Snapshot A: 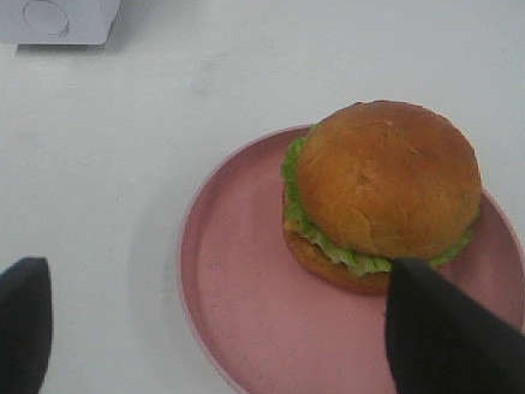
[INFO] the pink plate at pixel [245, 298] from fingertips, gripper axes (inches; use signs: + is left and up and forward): [-1, -6, 8]
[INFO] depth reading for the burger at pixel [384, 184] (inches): 12
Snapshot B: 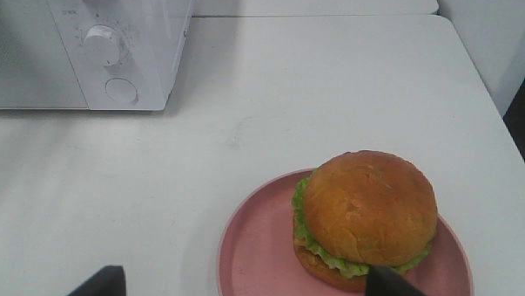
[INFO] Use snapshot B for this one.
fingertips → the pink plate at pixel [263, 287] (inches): 11
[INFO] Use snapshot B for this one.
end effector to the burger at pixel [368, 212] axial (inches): 7
